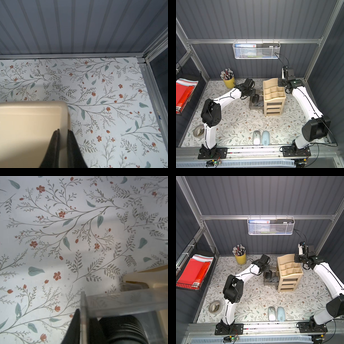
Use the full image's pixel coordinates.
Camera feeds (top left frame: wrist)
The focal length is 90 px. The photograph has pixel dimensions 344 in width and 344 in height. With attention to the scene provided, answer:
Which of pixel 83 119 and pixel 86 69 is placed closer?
pixel 83 119

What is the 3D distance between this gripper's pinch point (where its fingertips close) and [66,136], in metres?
0.007

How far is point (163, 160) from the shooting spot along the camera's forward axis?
13.96 inches

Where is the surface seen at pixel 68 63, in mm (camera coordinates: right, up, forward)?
(-74, 90, 444)

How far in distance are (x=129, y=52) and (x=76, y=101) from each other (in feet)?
1.174

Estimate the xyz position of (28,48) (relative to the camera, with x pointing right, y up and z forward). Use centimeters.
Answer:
(-28.0, 16.6, 42.4)

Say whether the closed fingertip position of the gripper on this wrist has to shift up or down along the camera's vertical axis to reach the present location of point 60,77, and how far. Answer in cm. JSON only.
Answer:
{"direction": "up", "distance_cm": 7.6}

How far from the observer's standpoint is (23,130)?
0.441ft

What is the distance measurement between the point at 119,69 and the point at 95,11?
243 mm

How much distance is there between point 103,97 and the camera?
40.6 cm

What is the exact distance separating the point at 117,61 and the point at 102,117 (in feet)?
0.820

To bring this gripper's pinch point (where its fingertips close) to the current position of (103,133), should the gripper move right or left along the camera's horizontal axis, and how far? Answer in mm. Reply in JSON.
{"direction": "right", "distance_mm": 83}

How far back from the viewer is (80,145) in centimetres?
33.2

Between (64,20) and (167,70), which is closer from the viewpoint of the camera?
(64,20)

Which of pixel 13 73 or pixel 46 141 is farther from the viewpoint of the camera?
pixel 13 73

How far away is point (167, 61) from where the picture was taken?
459 mm

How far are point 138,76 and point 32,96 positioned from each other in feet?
1.514

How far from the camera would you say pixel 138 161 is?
0.344 meters

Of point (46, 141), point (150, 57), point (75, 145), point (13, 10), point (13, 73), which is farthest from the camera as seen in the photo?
point (150, 57)

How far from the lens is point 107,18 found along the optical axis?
354mm

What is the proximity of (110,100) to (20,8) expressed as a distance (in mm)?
448

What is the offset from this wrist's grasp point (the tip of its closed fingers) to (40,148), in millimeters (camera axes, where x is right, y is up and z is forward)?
(-43, -39, 34)

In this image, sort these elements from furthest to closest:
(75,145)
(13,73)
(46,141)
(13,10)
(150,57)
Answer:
1. (150,57)
2. (13,73)
3. (13,10)
4. (46,141)
5. (75,145)

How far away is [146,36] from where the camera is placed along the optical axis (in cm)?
45.3

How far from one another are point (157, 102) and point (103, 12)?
0.378 m

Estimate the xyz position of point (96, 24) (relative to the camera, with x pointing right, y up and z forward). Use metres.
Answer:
(0.045, 0.208, 0.367)

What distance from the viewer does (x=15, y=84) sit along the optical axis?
373mm
